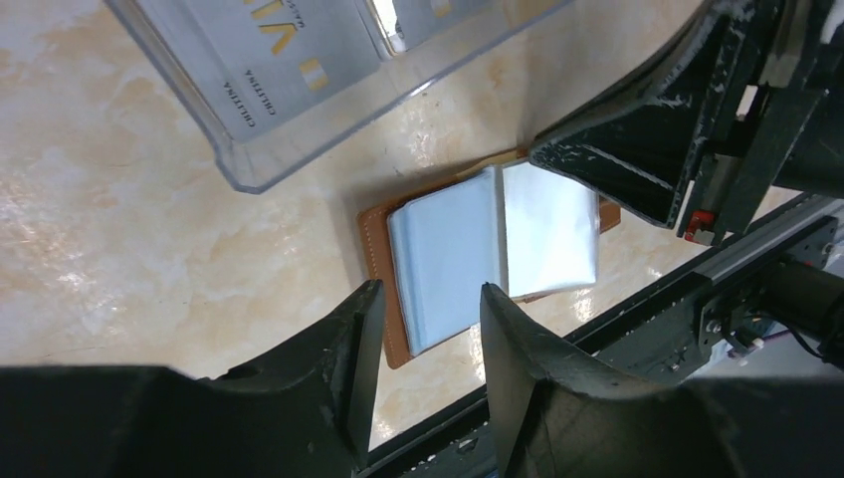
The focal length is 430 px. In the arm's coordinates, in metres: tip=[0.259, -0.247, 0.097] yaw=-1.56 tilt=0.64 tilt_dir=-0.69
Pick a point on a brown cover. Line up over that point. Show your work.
Brown cover: at (373, 226)
Going straight down, the gripper lands at: (369, 232)
Error right in the picture ≈ 0.003 m
Error up in the picture ≈ 0.003 m
Picture right, in the arm's axes = (cos(yaw), sin(yaw)) = (cos(-1.56), sin(-1.56)) = (0.011, -1.000)
Picture up, in the arm's axes = (-sin(yaw), cos(yaw)) = (1.000, 0.011)
Move = error right * picture right + error up * picture up = 0.003 * (0.011, -1.000) + 0.003 * (1.000, 0.011) = (0.003, -0.003) m
Goal = tip + move = (0.259, -0.247) + (0.003, -0.003) = (0.262, -0.250) m
Distance to move = sqrt(0.003^2 + (-0.003)^2) = 0.004 m
Lined up already (within 0.02 m)? 0.004 < 0.02, so yes
